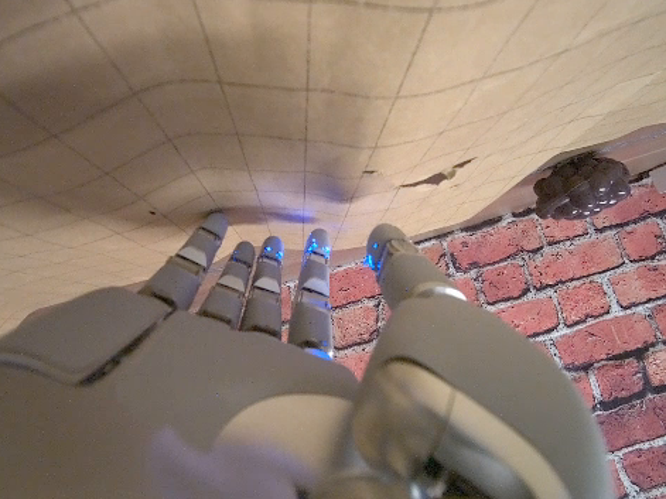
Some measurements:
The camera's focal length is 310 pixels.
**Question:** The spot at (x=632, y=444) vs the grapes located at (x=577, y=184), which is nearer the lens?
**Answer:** the grapes located at (x=577, y=184)

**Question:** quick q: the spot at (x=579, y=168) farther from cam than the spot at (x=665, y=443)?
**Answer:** no

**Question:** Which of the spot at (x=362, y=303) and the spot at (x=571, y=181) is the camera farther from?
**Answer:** the spot at (x=362, y=303)

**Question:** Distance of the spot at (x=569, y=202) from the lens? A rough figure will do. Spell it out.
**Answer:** thirty-six centimetres

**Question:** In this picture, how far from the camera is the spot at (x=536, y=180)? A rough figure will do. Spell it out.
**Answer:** forty centimetres

